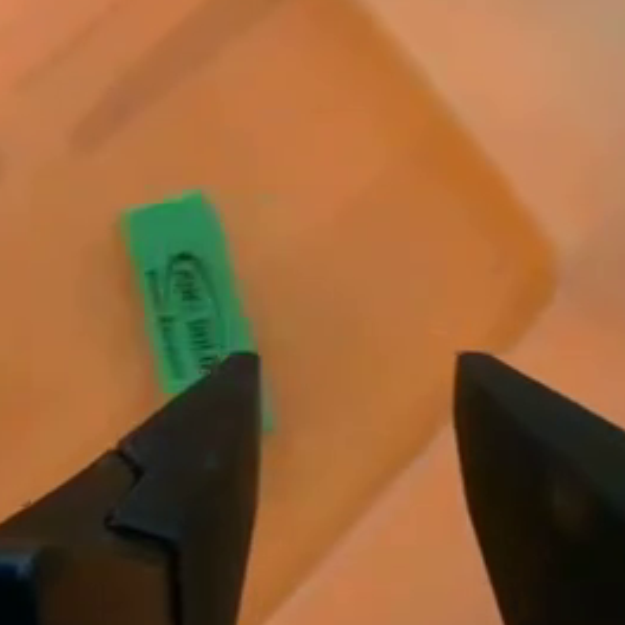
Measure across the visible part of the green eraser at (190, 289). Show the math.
Actual size ~ 1.9 cm
Edges: (144, 303), (235, 277)
Size in the image = sqrt((235 - 144)**2 + (303 - 277)**2) = 95 px
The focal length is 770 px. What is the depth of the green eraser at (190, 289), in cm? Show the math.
Distance = focal length * actual size / size in the image = 770 * 1.9 / 95 = 15.4 cm
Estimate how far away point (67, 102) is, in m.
0.161
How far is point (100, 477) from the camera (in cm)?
6.8
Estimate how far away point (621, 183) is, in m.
0.171
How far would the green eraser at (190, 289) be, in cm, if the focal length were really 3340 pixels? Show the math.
Distance = focal length * actual size / size in the image = 3340 * 1.9 / 95 = 66.8 cm
